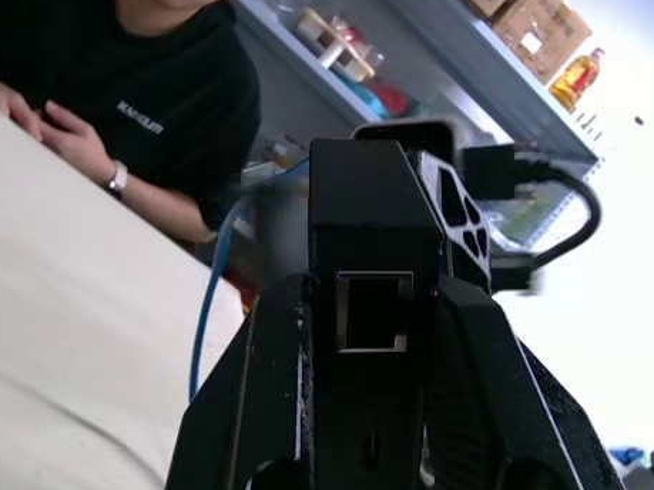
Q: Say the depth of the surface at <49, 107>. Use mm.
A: 787 millimeters, roughly.
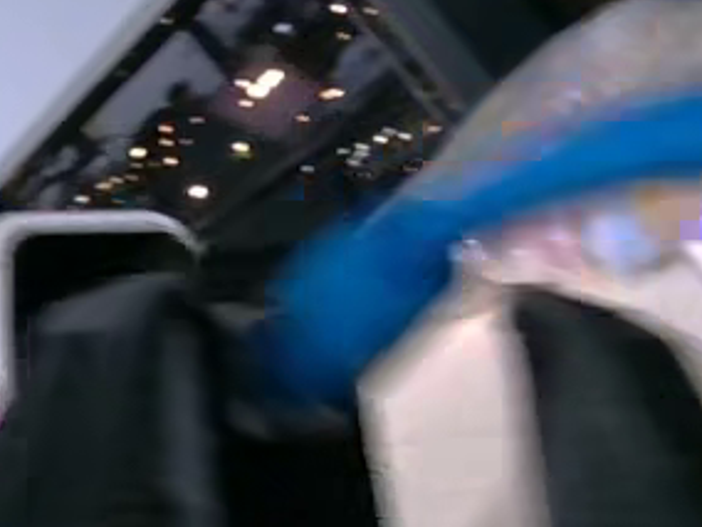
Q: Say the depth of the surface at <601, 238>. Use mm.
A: 514 millimeters, roughly.
